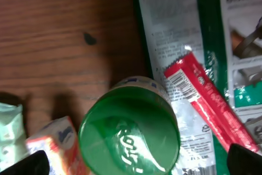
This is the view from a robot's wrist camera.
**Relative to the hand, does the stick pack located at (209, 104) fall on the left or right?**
right

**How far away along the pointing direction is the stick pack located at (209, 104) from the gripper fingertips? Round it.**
8 cm

